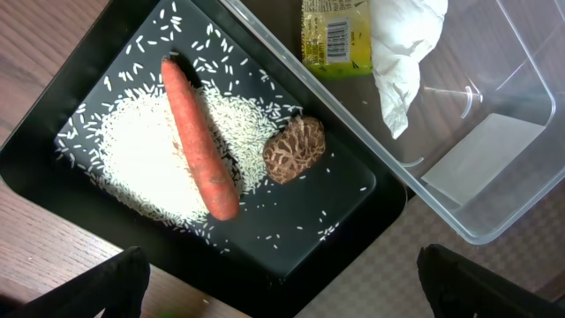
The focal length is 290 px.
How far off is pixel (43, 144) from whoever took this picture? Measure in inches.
The depth is 8.5 inches.
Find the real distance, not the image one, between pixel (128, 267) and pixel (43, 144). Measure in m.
Around 0.196 meters.
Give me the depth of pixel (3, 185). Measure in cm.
Approximately 23.1 centimeters.
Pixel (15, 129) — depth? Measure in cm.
It's roughly 17.5 centimeters from the lens.
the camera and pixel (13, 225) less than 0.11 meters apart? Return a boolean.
false
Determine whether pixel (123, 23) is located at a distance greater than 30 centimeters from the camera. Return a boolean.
false
